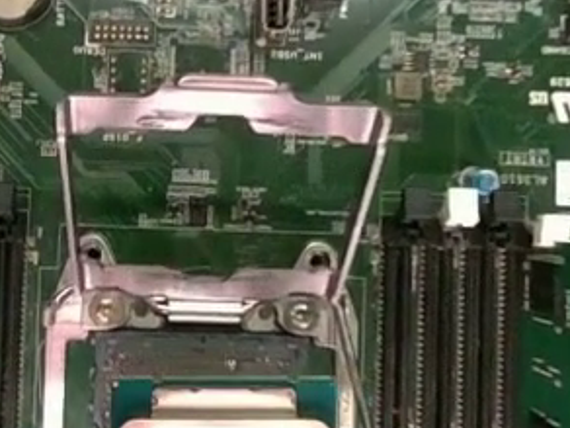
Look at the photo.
Input: Let me know how far beyond the open socket near [211, 362] the spot at pixel [366, 67] sits along the viewing direction.
Output: Approximately 3.7 cm
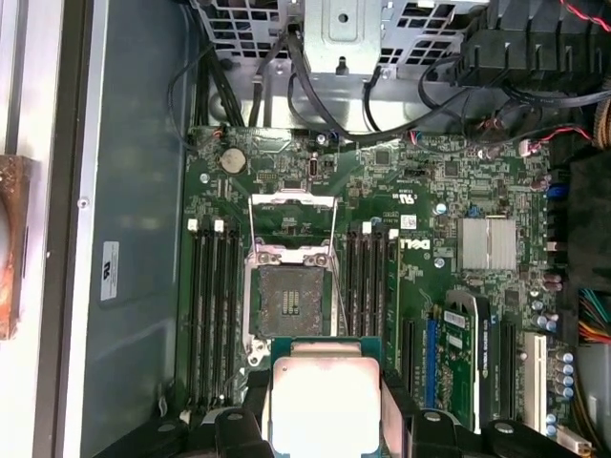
Input: Let me know how far beyond the spot at pixel [54, 440] the case wall near [110, 270] sits along the viewing direction.
Output: Approximately 4.2 cm
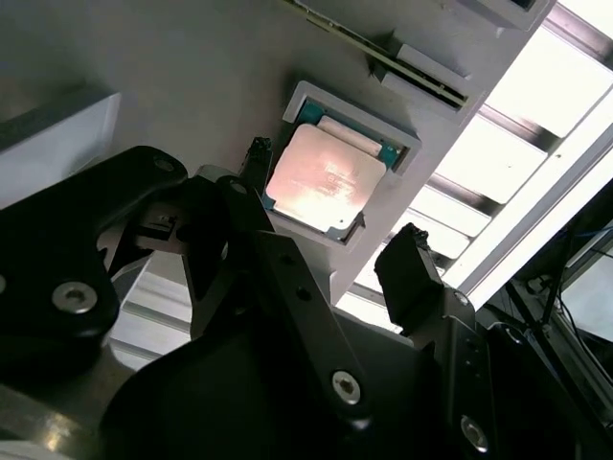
Input: Let me know how far beyond the long green memory stick near [381, 52] the spot at pixel [507, 159] sits along the viewing direction.
Output: Approximately 4.8 cm
